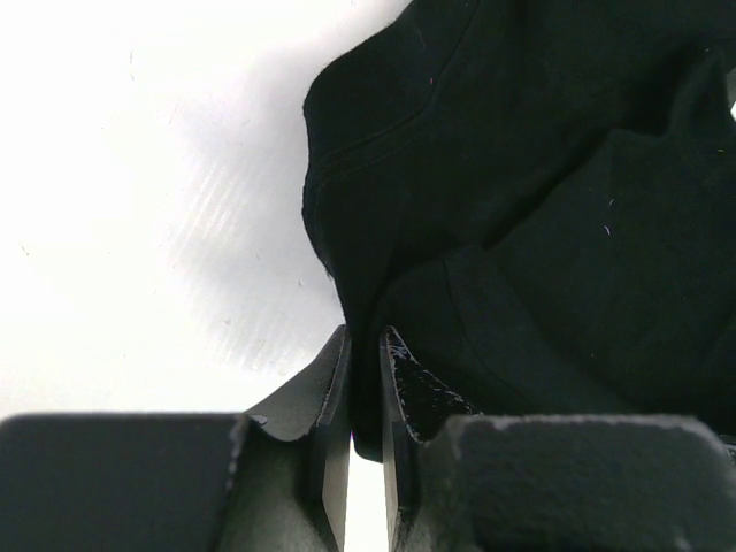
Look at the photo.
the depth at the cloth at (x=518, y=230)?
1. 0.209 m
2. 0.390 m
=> 1
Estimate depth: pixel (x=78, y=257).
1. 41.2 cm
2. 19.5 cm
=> 2
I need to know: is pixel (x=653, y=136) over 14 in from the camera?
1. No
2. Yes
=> 1
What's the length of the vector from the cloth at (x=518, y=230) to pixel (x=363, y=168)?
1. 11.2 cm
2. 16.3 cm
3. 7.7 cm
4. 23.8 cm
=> 3
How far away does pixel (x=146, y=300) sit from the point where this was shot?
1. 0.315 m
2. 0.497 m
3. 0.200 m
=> 3
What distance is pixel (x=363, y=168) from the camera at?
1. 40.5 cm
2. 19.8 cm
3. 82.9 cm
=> 2
